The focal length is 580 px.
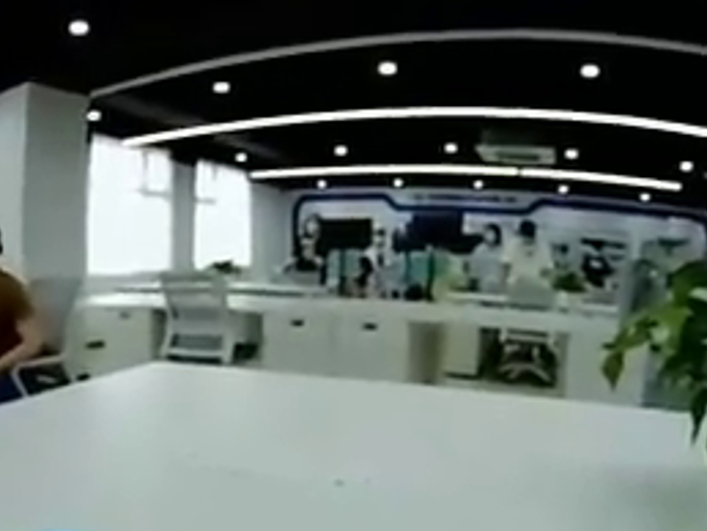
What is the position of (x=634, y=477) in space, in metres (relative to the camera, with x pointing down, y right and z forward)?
(0.253, 0.365, 0.643)

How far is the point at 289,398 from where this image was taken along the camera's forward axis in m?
1.020

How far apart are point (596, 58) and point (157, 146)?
3.890 metres

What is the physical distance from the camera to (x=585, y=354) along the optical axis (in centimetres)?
253.8

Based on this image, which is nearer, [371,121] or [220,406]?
[220,406]

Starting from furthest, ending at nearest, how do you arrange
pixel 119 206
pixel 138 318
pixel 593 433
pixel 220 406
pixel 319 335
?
pixel 119 206 → pixel 138 318 → pixel 319 335 → pixel 220 406 → pixel 593 433

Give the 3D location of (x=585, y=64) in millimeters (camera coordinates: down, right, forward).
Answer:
(-1592, 1734, 3977)

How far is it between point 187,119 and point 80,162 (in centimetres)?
119.3

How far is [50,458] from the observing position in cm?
63.9

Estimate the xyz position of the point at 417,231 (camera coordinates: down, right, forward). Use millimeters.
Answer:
(-327, 597, 5385)

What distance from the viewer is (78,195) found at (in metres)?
4.271

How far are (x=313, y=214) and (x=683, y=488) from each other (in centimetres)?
524.4

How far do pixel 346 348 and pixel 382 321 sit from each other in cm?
23.2

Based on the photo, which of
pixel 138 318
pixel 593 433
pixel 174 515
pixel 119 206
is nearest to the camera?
pixel 174 515

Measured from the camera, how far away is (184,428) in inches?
32.01

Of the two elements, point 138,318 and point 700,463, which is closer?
point 700,463

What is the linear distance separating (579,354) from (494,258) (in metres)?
2.748

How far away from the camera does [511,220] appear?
5279 mm

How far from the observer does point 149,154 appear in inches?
204.70

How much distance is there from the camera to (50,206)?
3.983 meters

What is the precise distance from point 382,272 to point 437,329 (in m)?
1.985

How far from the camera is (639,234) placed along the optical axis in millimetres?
5102

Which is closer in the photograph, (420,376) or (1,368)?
(1,368)
